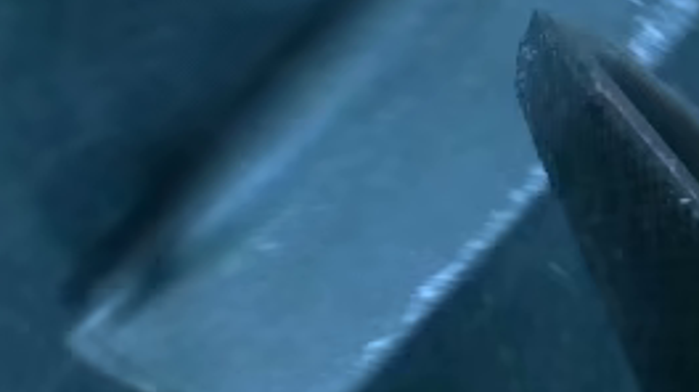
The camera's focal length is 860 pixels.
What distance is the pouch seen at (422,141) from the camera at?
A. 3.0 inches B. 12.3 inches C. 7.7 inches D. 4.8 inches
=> C. 7.7 inches
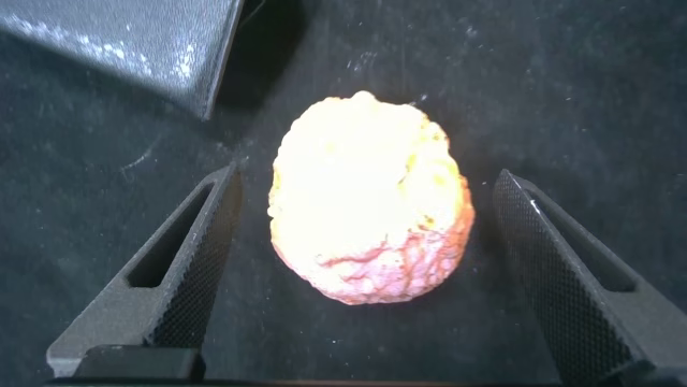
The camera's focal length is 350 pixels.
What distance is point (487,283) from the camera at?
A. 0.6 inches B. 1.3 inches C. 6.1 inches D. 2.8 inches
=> C. 6.1 inches
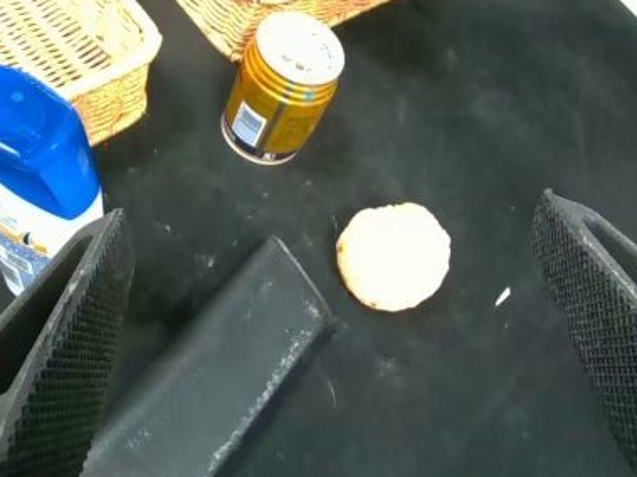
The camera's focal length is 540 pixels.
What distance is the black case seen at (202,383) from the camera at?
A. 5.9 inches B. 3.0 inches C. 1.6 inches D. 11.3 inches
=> D. 11.3 inches
